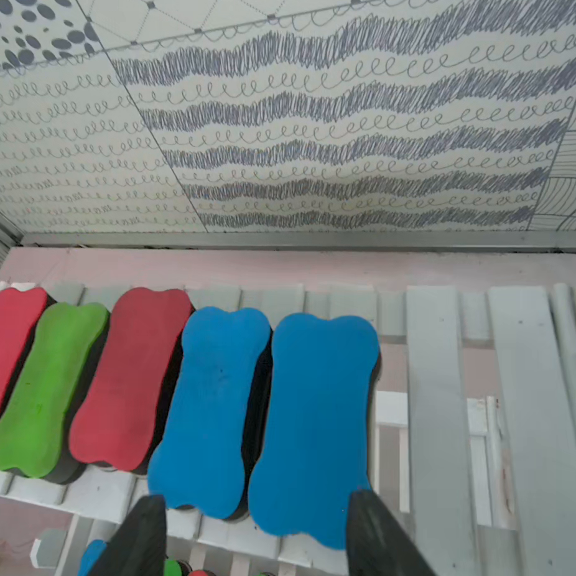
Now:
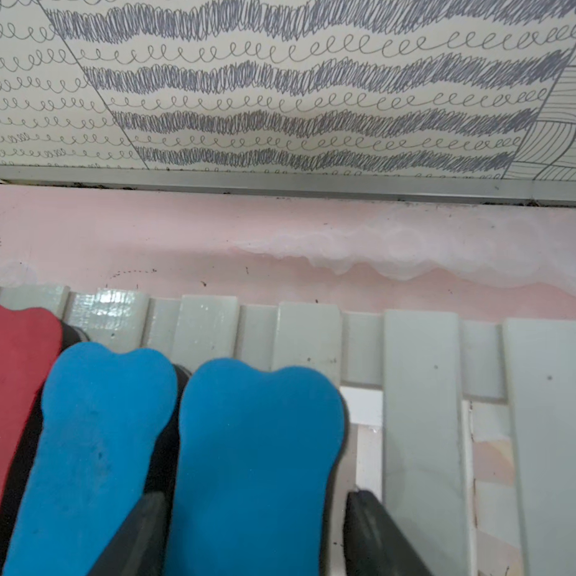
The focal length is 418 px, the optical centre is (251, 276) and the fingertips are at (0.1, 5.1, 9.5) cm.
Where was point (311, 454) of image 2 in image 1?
[358, 366]
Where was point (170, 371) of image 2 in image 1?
[263, 320]
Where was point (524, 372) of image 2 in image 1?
[503, 319]
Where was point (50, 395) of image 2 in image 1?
[186, 338]
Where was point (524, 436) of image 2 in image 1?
[503, 359]
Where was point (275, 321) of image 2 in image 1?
[330, 301]
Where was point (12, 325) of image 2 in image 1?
[158, 299]
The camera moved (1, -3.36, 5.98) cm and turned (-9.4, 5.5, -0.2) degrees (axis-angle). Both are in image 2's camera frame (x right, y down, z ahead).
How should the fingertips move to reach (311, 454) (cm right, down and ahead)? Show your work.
In image 1: (358, 366)
Lens distortion: small
Without the rotation = (358, 366) rotated by (9.4, -5.5, 0.2) degrees = (314, 295)
Parallax in y = 295 − 454 = -159 px
Pixels from centre = 295 − 276 = 19 px
Depth = (focal length × move down − pixels from centre × move ahead) / parallax = (418 × (-3.36) − 19 × 5.98) / (-159) = (-1404.48 − 113.62) / (-159) = -1518.1 / (-159) = 9.5 cm
Right of the camera ≈ 1.4 cm
Down from the camera ≈ 3.8 cm
From the fingertips = (right, down, depth) − fingertips = (1.4, 3.8, 9.5) − (0.1, 5.1, 9.5) = (1.3, -1.3, 0.0) cm
Would the fingertips close on that exact spot? maybe
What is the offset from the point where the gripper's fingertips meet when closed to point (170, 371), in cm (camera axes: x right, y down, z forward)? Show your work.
In image 1: (263, 320)
Lens distortion: small
Without the rotation = (263, 320) rotated by (9.4, -5.5, 0.2) degrees = (223, 251)
Parallax in y = 251 − 371 = -120 px
Pixels from centre = 251 − 276 = -25 px
Depth = (focal length × move down − pixels from centre × move ahead) / parallax = (418 × (-3.36) − (-25) × 5.98) / (-120) = (-1404.48 − (-149.5)) / (-120) = -1254.98 / (-120) = 10.5 cm
Right of the camera ≈ -2.0 cm
Down from the camera ≈ 2.2 cm
From the fingertips = (right, down, depth) − fingertips = (-2.0, 2.2, 10.5) − (0.1, 5.1, 9.5) = (-2.1, -2.9, 1.0) cm
Would the fingertips close on that exact spot? no
